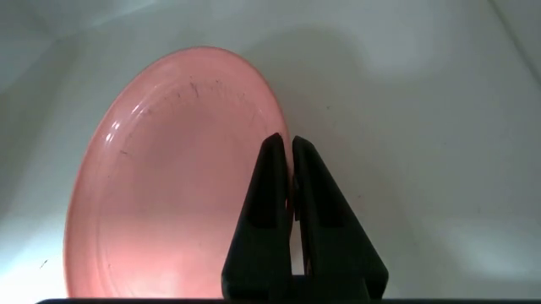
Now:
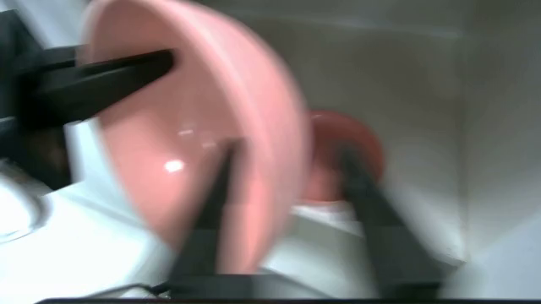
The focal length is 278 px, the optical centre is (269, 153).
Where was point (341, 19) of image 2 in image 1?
out of view
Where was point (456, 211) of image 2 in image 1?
out of view
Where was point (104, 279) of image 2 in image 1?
out of view
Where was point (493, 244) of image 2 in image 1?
out of view
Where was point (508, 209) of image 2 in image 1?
out of view
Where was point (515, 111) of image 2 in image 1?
out of view
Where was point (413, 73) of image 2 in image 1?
out of view
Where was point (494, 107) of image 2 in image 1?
out of view
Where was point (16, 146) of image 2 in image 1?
moved
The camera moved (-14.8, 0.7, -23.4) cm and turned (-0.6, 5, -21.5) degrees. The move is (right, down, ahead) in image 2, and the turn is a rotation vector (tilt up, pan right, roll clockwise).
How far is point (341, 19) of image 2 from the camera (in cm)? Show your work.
Match in image 1: out of view, so can't triangulate
Estimated depth ≈ 60.4 cm
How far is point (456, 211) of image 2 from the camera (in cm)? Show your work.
Match in image 1: out of view, so can't triangulate
Estimated depth ≈ 30.8 cm
